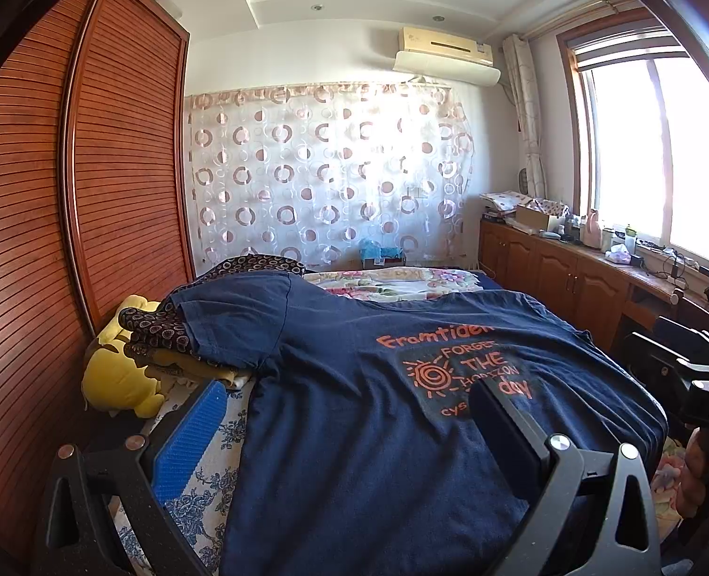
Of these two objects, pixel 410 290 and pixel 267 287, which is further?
pixel 410 290

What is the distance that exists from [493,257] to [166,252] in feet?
6.93

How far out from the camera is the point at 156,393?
0.55m

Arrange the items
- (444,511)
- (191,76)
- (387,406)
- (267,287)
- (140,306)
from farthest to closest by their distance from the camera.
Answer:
(191,76)
(140,306)
(267,287)
(387,406)
(444,511)

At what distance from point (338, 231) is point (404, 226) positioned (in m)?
0.50

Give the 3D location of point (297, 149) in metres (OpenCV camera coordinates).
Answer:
(-0.410, -1.009, 1.923)

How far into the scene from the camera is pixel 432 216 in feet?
7.04

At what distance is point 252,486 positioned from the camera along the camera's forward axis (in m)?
0.19

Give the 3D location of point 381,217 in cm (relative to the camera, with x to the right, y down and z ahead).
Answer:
(20.2, -52.8, 214.9)

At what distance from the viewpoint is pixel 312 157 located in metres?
1.96

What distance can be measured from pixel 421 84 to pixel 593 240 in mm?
1646

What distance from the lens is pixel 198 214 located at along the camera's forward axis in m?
2.01

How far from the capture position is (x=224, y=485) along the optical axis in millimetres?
196

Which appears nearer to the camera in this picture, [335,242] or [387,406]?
[387,406]

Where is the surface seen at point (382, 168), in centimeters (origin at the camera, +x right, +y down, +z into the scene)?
(20.7, -88.0, 202.5)

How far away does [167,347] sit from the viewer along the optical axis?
28.3 cm

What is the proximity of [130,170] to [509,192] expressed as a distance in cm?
243.7

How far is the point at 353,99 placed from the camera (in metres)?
1.83

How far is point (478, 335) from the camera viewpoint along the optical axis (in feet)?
1.39

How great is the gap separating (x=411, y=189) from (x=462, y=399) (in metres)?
2.01

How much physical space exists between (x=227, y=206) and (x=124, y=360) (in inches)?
69.31

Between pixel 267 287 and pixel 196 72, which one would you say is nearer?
pixel 267 287

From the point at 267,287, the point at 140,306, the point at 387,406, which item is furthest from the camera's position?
the point at 140,306
